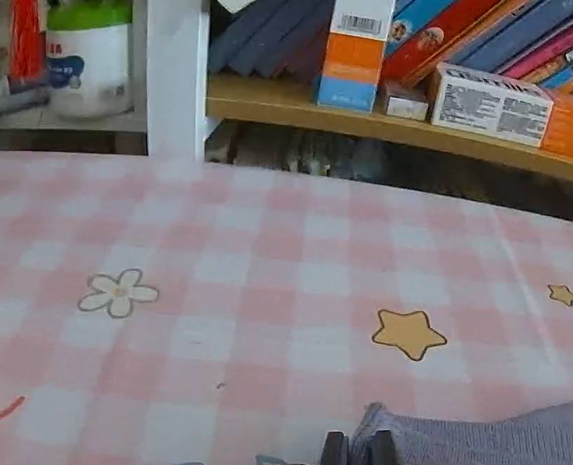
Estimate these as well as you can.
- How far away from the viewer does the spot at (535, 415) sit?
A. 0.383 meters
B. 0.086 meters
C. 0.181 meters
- C.
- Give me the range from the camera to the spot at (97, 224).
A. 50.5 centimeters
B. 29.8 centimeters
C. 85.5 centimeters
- B.
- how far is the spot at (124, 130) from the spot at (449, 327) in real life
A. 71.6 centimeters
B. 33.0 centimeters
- B.
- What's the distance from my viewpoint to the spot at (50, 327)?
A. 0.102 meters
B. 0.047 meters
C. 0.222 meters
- C.
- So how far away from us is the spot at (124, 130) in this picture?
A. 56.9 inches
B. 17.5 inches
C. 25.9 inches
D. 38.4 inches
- B.
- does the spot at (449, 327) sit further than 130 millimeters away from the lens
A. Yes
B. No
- A.
